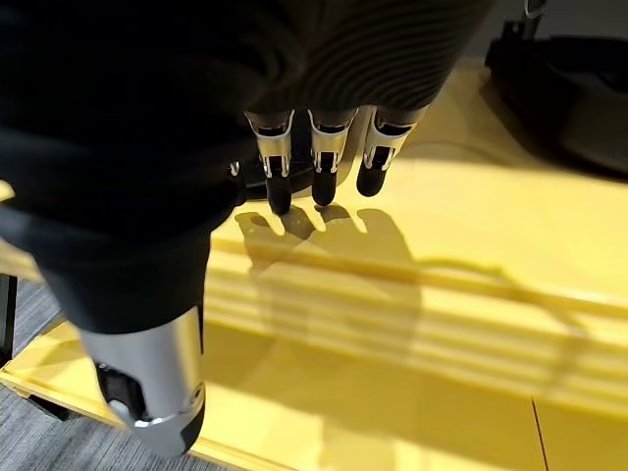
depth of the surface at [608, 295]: 4.8 inches.
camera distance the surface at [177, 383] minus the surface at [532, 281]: -2.0 inches.
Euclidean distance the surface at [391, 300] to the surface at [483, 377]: 2.3 inches.
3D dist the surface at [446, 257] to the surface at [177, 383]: 4.8 inches.
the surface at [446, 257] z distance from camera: 5.6 inches.
